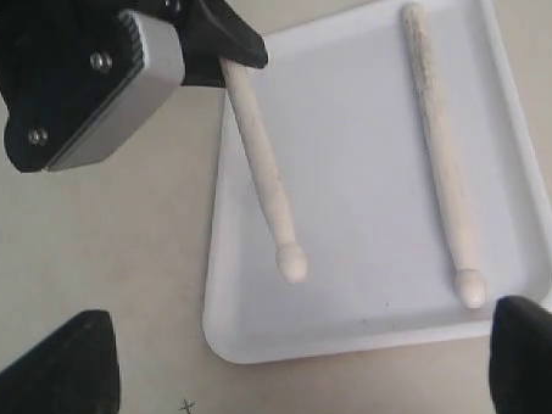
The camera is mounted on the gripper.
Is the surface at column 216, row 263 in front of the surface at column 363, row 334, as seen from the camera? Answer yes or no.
No.
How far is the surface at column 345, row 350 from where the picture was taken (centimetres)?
It's roughly 32.2 cm from the lens.
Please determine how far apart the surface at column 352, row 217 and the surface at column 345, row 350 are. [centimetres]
Estimated: 8.1 cm.
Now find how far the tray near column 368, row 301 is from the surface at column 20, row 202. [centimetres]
About 30.9 cm.
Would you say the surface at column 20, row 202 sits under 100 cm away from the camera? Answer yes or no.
Yes.
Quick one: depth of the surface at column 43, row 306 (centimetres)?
Roughly 42.4 cm from the viewpoint.
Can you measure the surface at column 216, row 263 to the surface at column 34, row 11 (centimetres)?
Around 21.1 cm, point to point.
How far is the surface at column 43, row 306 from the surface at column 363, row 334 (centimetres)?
~22.9 cm
